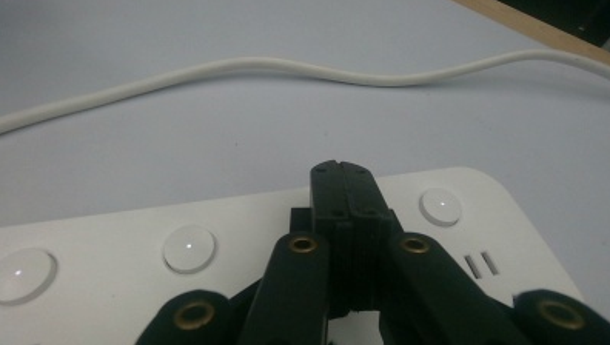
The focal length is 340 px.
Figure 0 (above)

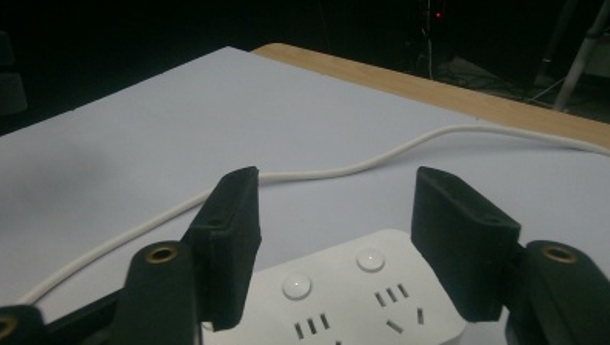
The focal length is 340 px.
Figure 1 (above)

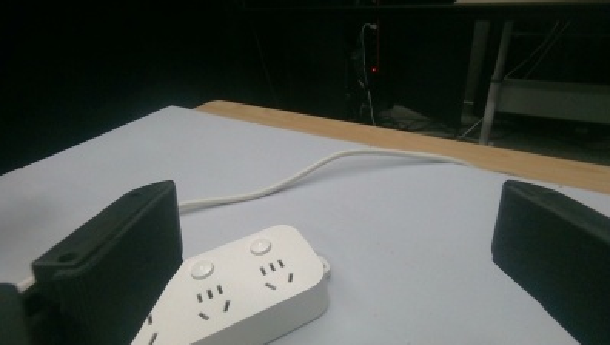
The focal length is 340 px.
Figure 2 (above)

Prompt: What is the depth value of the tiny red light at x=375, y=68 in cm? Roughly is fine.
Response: 206cm

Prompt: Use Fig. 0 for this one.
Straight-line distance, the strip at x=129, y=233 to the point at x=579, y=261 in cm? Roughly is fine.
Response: 18cm

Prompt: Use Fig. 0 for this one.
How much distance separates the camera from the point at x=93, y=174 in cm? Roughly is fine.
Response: 14cm

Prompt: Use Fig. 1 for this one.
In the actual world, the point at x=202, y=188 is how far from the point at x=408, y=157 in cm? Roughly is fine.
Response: 18cm

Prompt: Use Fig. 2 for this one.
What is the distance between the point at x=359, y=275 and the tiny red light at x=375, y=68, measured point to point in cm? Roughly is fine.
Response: 198cm

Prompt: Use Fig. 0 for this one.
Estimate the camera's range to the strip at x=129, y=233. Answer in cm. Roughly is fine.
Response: 10cm

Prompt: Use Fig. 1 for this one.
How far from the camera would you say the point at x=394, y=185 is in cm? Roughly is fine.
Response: 27cm

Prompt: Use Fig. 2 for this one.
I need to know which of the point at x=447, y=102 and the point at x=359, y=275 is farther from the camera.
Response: the point at x=447, y=102

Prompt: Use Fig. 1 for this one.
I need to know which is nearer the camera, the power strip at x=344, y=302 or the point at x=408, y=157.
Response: the power strip at x=344, y=302

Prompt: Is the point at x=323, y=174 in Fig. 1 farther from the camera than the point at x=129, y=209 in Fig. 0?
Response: yes

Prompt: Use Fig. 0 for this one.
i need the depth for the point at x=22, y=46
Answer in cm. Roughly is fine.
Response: 19cm

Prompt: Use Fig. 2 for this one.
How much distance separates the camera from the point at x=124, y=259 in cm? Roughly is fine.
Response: 7cm

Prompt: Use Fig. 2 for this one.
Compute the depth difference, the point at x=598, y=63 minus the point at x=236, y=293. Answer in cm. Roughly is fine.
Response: 131cm

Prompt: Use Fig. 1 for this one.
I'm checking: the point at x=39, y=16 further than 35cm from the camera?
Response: yes

